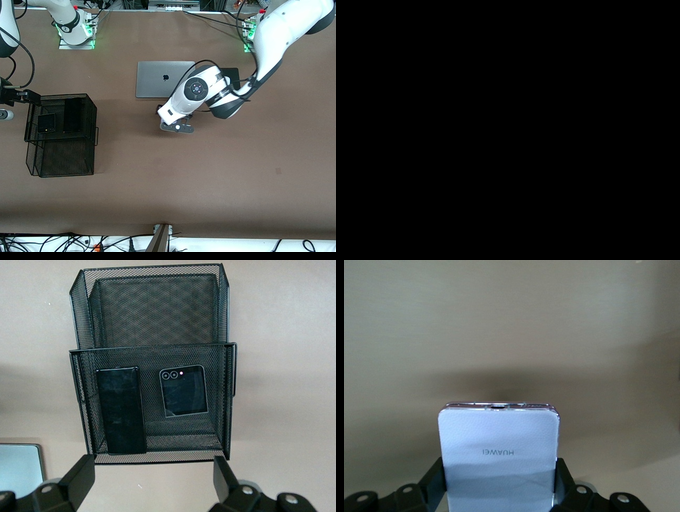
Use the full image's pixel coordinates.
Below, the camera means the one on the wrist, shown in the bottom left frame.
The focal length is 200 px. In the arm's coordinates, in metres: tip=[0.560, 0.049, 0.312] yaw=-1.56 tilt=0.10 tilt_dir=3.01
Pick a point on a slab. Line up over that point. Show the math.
Slab: pixel (121, 409)
Spot straight below the gripper: (163, 400)
Gap right in the image ≈ -0.069 m
Gap up in the image ≈ -0.016 m
Image right, in the arm's axes = (cos(yaw), sin(yaw)) = (cos(-1.56), sin(-1.56)) = (0.011, -1.000)
Image up, in the arm's axes = (-sin(yaw), cos(yaw)) = (1.000, 0.011)
Move = gap right × image right + gap up × image up = -0.069 × (0.011, -1.000) + (-0.016) × (1.000, 0.011) = (-0.017, 0.069) m
Goal = tip + move = (0.560, 0.049) + (-0.017, 0.069) = (0.543, 0.118) m
Length of the move = √((-0.017)² + 0.069²) = 0.071 m
Lined up before moving (within 0.02 m)? 0.071 ≥ 0.02, so no
